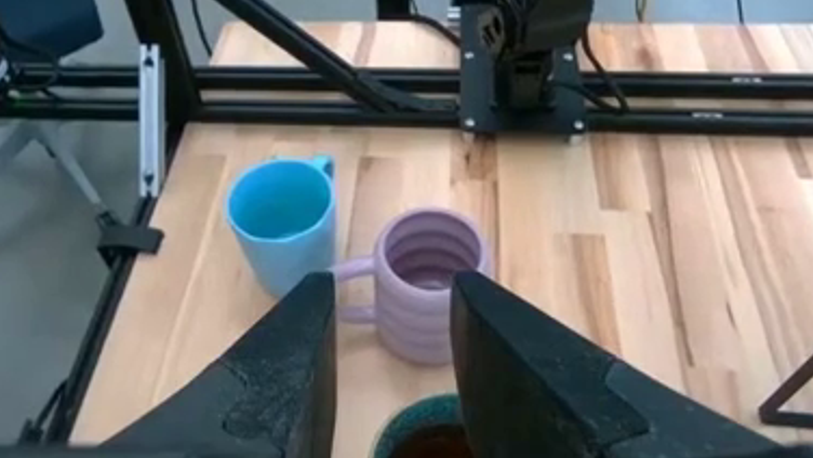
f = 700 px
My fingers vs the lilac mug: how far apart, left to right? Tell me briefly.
I'd say 2.5 inches right.
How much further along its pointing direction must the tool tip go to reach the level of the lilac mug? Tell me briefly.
15.6 inches from the fingertips.
